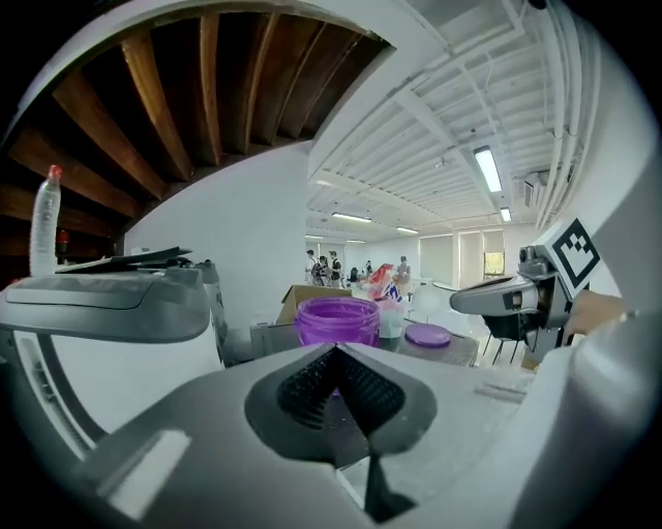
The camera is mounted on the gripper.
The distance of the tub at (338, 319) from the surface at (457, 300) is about 0.6 feet.
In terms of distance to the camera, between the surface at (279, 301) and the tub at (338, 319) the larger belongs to the surface at (279, 301).
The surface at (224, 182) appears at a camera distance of 3.7 feet.
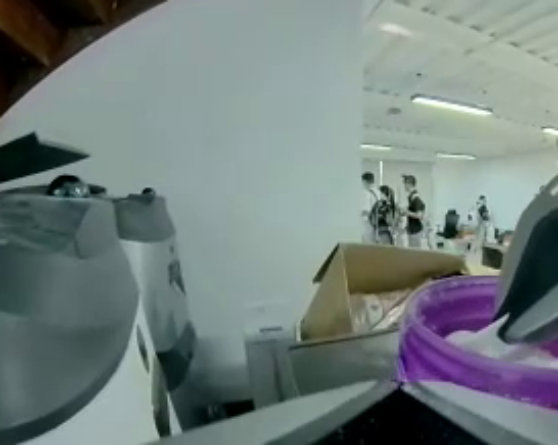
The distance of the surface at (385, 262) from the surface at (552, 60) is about 9.7 feet.
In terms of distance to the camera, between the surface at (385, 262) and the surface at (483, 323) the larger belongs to the surface at (385, 262).
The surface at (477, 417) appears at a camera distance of 0.2 feet.
